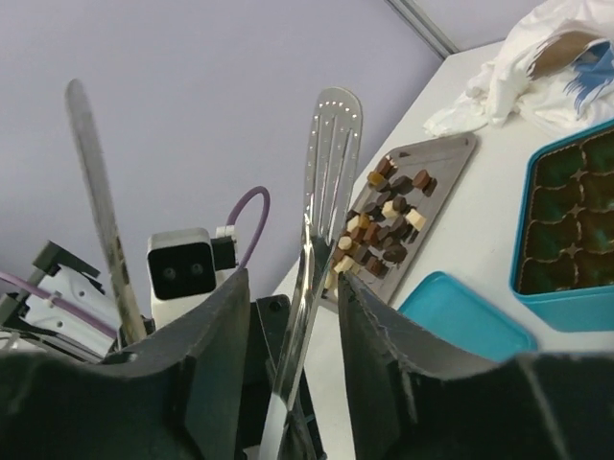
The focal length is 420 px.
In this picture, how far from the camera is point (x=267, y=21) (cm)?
83.5 cm or so.

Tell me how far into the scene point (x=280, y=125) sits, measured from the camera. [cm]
Somewhere near 89.2 cm.

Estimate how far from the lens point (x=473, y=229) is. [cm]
53.8 cm, roughly.

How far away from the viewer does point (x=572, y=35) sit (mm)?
It's roughly 449 mm from the lens.

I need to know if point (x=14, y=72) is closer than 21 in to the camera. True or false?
false

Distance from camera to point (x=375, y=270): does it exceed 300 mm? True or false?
true

